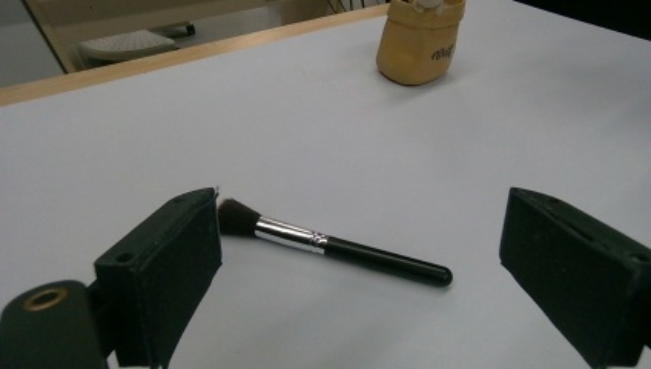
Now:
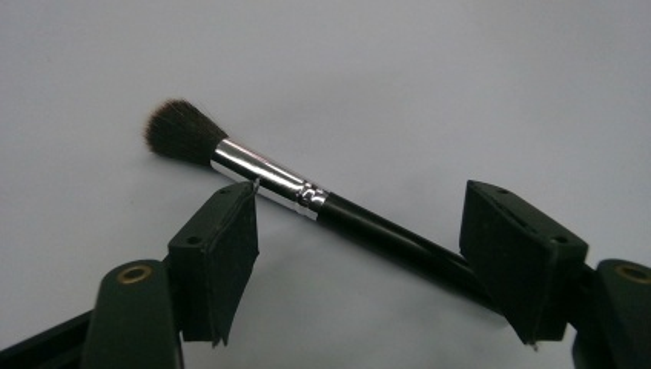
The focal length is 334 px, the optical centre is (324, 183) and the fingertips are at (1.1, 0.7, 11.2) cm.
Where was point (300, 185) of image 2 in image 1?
[310, 234]
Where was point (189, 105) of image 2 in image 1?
[236, 200]
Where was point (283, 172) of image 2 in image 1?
[299, 229]
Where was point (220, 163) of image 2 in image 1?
[261, 231]
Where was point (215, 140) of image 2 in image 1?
[255, 218]
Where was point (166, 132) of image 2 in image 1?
[224, 219]
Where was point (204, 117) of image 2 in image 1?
[245, 206]
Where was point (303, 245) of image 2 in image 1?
[315, 272]
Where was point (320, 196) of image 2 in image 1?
[323, 238]
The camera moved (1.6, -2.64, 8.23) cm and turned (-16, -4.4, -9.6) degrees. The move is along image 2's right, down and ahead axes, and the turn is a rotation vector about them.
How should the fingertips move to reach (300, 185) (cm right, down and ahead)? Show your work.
In image 1: (310, 234)
Lens distortion: small
Without the rotation = (310, 234) rotated by (16, 4.4, 9.6) degrees = (335, 140)
Disparity in y = 140 - 185 = -45 px
Pixels from centre = 140 - 183 = -43 px
Depth = (focal length × move down - pixels from centre × move ahead) / disparity = (334 × (-2.64) - (-43) × 8.23) / (-45) = (-881.76 - (-353.89)) / (-45) = -527.87 / (-45) = 11.7 cm
Right of the camera = (x - centre x) × depth / focal length = (300 - 324) × 11.7 / 334 = -0.8 cm
Down from the camera = (y - centre y) × depth / focal length = (185 - 183) × 11.7 / 334 = 0.1 cm
From the fingertips = (right, down, depth) - fingertips = (-0.8, 0.1, 11.7) - (1.1, 0.7, 11.2) = (-1.9, -0.6, 0.5) cm
Would closing now pinch that exact spot? maybe
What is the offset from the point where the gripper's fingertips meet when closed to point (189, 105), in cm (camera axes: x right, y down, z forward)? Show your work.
In image 1: (236, 200)
Lens distortion: small
Without the rotation = (236, 200) rotated by (16, 4.4, 9.6) degrees = (267, 93)
Disparity in x = 267 - 189 = 78 px
Pixels from centre = 267 - 324 = -57 px
Depth = (focal length × move right - pixels from centre × move ahead) / disparity = (334 × 1.6 - (-57) × 8.23) / 78 = (534.4 - (-469.11)) / 78 = 1003.51 / 78 = 12.9 cm
Right of the camera = (x - centre x) × depth / focal length = (189 - 324) × 12.9 / 334 = -5.2 cm
Down from the camera = (y - centre y) × depth / focal length = (105 - 183) × 12.9 / 334 = -3.0 cm
From the fingertips = (right, down, depth) - fingertips = (-5.2, -3.0, 12.9) - (1.1, 0.7, 11.2) = (-6.3, -3.7, 1.7) cm
Would closing now pinch that exact spot? no
